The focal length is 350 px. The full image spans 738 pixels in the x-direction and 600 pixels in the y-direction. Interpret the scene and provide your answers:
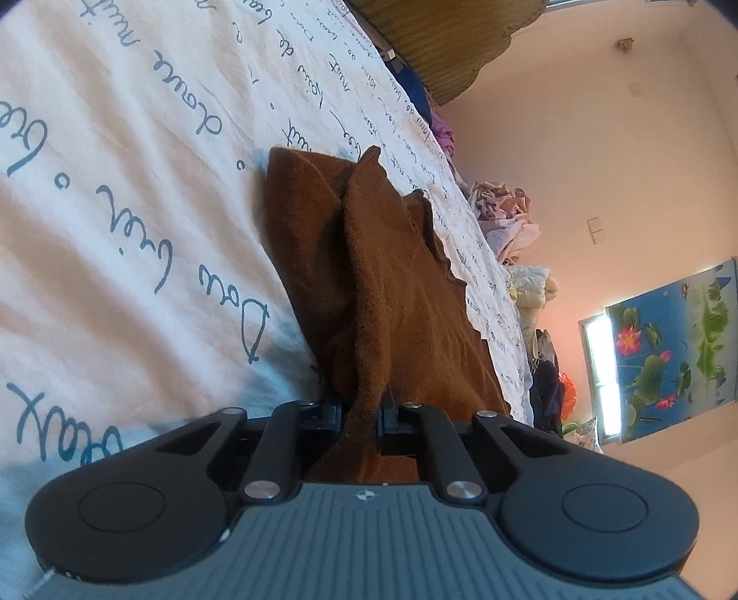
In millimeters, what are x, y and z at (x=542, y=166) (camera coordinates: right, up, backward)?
(1140, 912, -1848)

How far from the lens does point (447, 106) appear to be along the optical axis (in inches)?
76.39

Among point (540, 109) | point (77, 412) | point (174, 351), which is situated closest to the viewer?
point (77, 412)

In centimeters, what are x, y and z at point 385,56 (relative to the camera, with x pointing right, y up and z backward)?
(5.7, 65.1, -70.9)

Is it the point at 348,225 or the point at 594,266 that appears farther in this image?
the point at 594,266

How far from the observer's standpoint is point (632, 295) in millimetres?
1807

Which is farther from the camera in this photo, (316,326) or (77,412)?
(316,326)

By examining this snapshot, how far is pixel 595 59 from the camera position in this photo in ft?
4.71

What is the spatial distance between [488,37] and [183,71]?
166.2 centimetres

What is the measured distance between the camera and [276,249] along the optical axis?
136mm

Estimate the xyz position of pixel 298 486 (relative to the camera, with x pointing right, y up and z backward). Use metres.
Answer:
(-0.013, -0.036, -0.062)

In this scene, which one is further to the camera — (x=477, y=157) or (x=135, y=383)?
(x=477, y=157)

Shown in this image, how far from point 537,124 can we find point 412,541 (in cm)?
238.6

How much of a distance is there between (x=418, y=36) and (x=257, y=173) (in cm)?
136.1

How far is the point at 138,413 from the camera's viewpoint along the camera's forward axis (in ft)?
0.23

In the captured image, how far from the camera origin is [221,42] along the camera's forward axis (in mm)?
121

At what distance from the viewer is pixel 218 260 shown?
0.357ft

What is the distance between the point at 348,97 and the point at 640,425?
299.7cm

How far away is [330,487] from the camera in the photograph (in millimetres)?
62

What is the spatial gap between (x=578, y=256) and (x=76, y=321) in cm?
239.1

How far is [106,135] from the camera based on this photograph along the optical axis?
0.235 ft

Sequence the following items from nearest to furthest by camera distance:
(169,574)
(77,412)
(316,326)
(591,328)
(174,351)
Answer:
(169,574)
(77,412)
(174,351)
(316,326)
(591,328)

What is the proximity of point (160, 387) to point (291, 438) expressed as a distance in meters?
0.04
